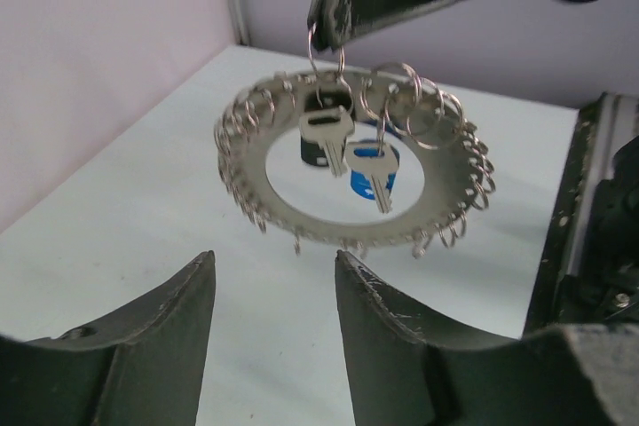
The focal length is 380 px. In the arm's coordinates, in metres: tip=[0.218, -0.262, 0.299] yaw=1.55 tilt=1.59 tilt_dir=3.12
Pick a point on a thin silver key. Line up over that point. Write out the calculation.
Thin silver key: at (327, 124)
Spot straight below the gripper: below the picture
Error right in the picture ≈ 0.026 m
Error up in the picture ≈ 0.053 m
Picture right, in the arm's axes = (cos(yaw), sin(yaw)) = (cos(1.55), sin(1.55)) = (0.021, 1.000)
Picture up, in the arm's axes = (-sin(yaw), cos(yaw)) = (-1.000, 0.021)
Move = error right × picture right + error up × picture up = 0.026 × (0.021, 1.000) + 0.053 × (-1.000, 0.021) = (-0.052, 0.027) m
Goal = tip + move = (0.218, -0.262) + (-0.052, 0.027) = (0.166, -0.235) m
Length of the move = √((-0.052)² + 0.027²) = 0.059 m
Lined up to begin with (within 0.02 m)? 0.059 ≥ 0.02, so no
